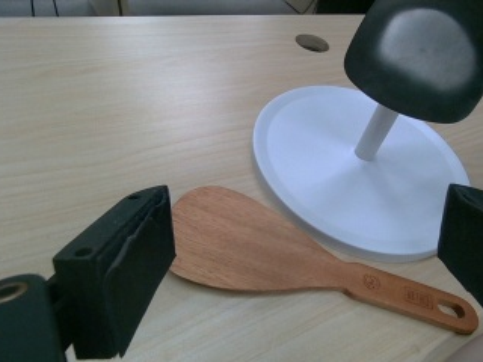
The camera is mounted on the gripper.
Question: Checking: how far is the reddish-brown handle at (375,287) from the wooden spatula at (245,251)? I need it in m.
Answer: 0.089

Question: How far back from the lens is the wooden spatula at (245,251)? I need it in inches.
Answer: 8.5

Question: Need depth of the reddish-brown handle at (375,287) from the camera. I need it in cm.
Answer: 21.5

